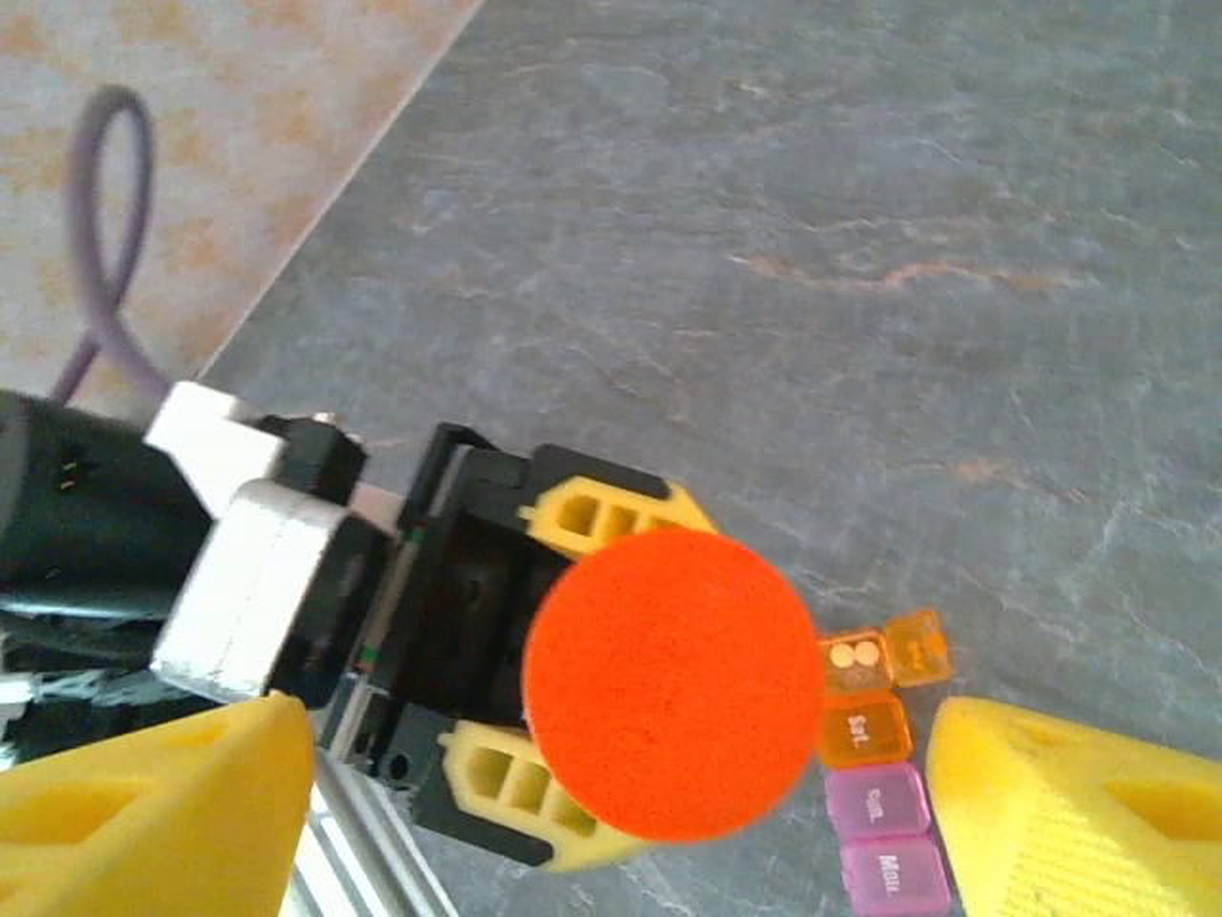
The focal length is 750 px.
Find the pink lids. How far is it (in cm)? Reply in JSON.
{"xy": [883, 803], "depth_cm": 31.6}
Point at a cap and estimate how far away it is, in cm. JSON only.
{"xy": [673, 682], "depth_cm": 11.8}
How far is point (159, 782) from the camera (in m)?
0.069
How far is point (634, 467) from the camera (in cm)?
43.8
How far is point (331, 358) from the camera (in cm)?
58.6
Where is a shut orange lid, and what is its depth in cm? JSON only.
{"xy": [863, 728], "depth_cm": 32.6}
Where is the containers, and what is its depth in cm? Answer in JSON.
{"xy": [875, 765], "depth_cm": 32.1}
